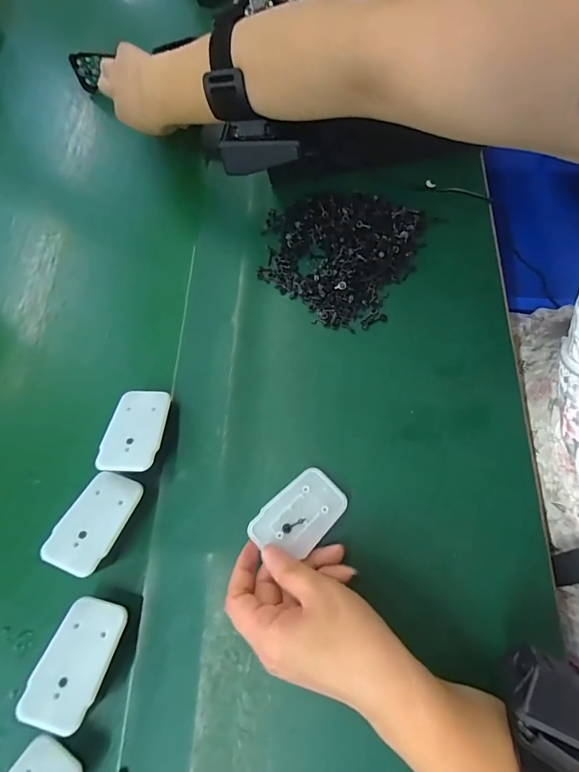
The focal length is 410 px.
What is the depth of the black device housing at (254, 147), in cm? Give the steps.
Endpoints: (218, 147), (299, 147)
True size ≈ 6.8 cm
Size in pixels = 299 − 218 = 81 px
Distance = focal length × true size / size in pixels = 410 × 6.8 / 81 = 34.4 cm
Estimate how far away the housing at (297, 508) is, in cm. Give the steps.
Endpoints: (326, 476), (259, 549)
True size ≈ 7.5 cm
Size in pixels = √((326 − 259)² + (549 − 476)²) = 99 px
Distance = focal length × true size / size in pixels = 410 × 7.5 / 99 = 31.1 cm
